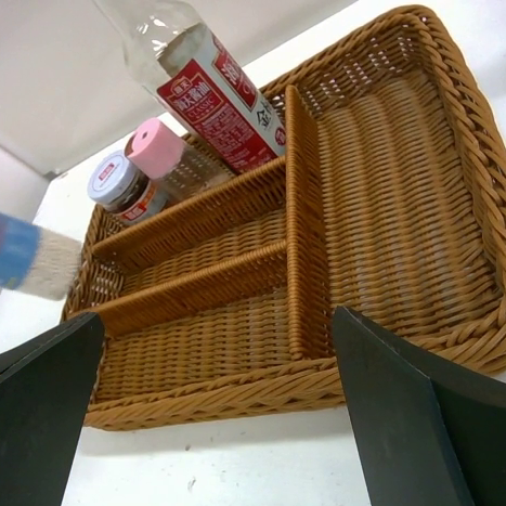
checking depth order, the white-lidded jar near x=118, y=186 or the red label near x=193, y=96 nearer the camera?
The red label is nearer the lens.
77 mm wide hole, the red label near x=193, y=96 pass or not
yes
